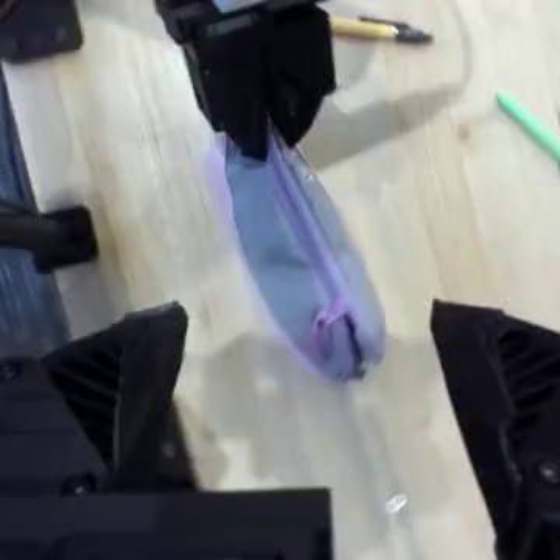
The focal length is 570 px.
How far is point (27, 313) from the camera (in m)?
1.339
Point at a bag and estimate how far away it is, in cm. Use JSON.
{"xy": [304, 259], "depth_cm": 39.7}
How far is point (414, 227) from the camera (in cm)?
48.5
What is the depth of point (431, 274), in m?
0.485
